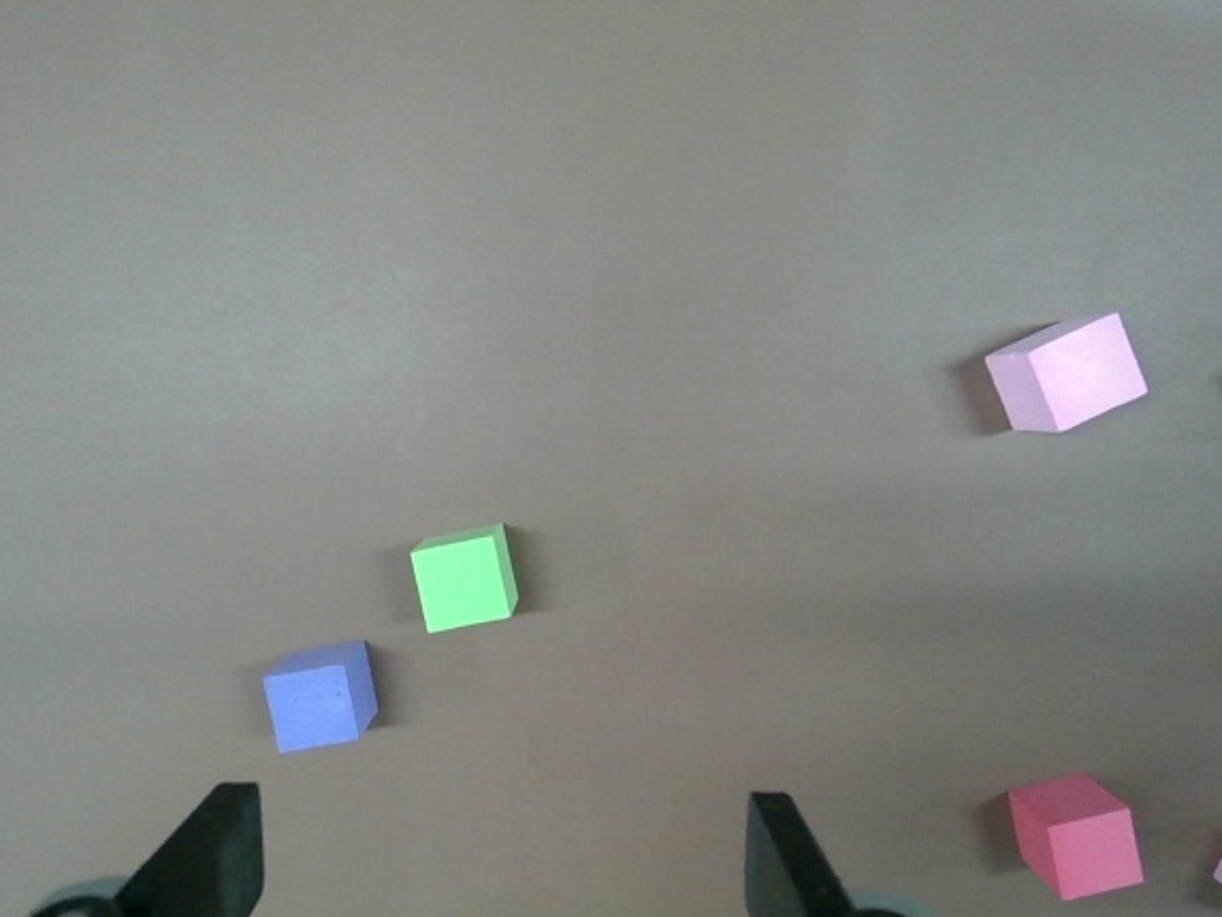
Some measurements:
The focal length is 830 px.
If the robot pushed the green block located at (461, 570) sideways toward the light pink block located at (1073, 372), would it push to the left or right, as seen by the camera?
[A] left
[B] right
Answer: B
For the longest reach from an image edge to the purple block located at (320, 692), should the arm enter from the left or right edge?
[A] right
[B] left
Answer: A
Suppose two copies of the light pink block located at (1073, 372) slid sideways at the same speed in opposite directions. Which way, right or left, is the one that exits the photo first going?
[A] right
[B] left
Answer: A
